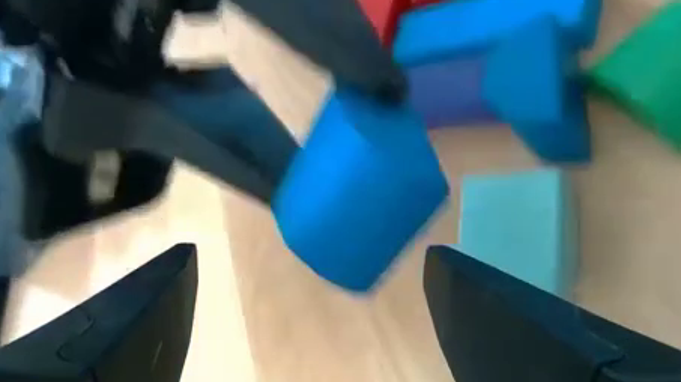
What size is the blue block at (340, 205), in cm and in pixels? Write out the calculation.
Actual size: about 4.2 cm
Edge pixels: (299, 258), (415, 113)
Size in the image = sqrt((415 - 299)^2 + (258 - 113)^2) = 186 px
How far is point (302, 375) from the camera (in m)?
0.20
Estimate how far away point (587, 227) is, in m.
0.14
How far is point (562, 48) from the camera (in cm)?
15.1
